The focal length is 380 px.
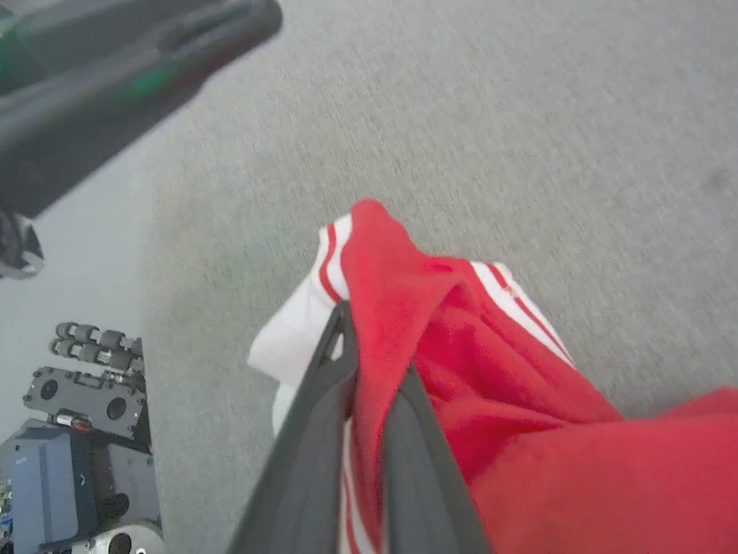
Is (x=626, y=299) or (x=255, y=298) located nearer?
(x=626, y=299)

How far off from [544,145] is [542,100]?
0.026 metres

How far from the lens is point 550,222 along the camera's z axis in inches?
6.35

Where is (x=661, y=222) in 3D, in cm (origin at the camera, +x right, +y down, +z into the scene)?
(11.5, -2.1, 15.3)

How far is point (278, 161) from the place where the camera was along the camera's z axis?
0.212 metres

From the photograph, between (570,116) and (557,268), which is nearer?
(557,268)

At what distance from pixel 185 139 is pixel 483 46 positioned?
192 mm

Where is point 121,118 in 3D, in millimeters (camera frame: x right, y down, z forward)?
(-67, -43, 98)

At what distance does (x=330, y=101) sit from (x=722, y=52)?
0.635ft

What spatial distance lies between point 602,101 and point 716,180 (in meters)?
0.058

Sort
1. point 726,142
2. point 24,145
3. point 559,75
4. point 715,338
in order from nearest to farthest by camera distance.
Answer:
point 24,145, point 715,338, point 726,142, point 559,75

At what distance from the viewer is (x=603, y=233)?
6.12 inches

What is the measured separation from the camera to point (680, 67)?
0.590 feet

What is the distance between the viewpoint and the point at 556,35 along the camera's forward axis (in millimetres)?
198

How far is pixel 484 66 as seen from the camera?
197mm

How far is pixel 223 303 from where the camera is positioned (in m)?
0.192

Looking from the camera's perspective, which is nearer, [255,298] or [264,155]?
[255,298]

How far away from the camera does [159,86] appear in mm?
99

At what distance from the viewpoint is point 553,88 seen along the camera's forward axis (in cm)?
18.5

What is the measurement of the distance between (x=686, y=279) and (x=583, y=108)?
3.47 inches

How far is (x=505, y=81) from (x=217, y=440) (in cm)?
22.1

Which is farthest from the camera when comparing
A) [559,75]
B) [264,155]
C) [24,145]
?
[264,155]

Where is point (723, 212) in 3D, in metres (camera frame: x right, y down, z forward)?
(0.139, -0.025, 0.151)
